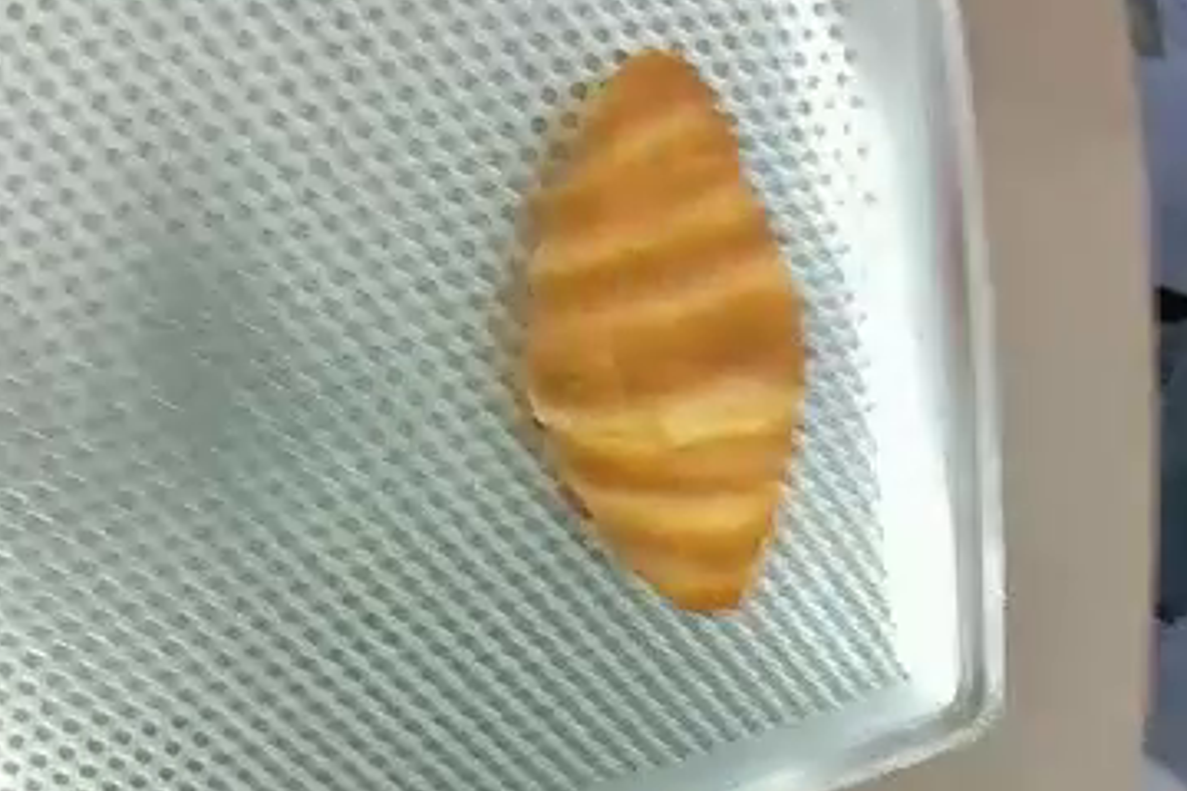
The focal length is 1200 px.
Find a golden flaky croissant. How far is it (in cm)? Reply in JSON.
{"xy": [664, 304], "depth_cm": 27.0}
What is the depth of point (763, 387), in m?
0.276
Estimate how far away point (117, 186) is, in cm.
26.8
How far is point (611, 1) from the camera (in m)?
0.291
